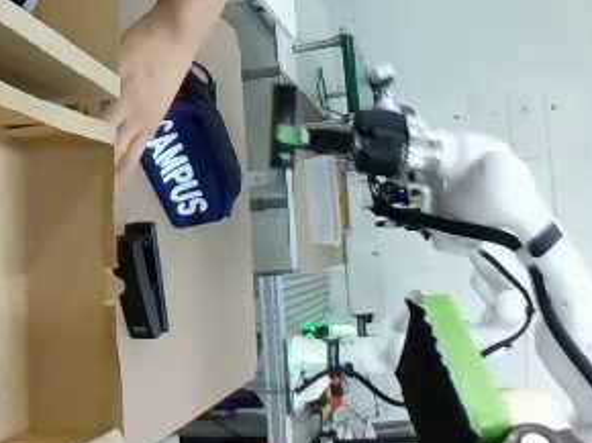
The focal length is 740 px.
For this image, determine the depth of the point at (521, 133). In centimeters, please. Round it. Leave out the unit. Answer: 357
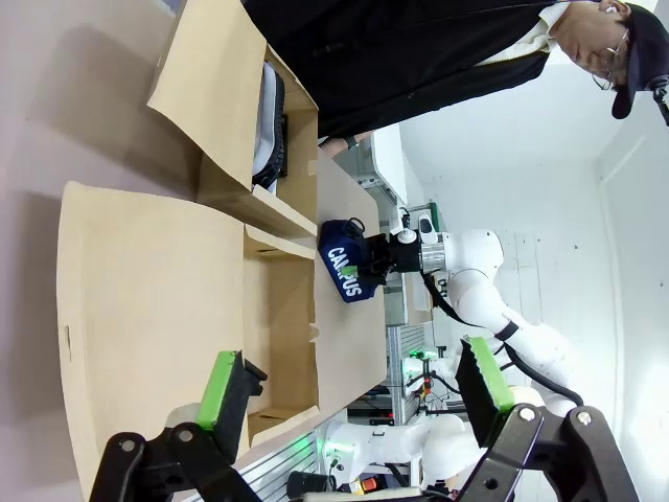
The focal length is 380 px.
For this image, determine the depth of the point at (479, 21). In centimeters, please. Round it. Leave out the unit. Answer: 55
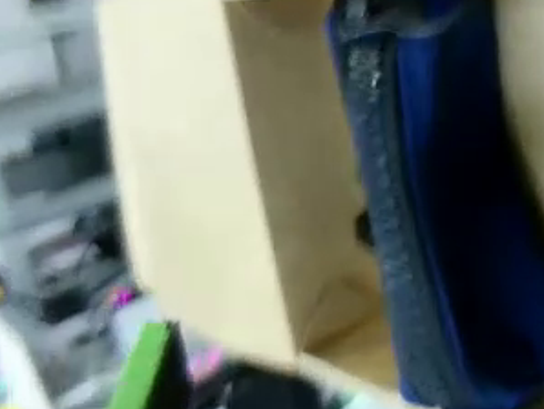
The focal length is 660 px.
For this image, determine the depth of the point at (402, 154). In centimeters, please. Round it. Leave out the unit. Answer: 26
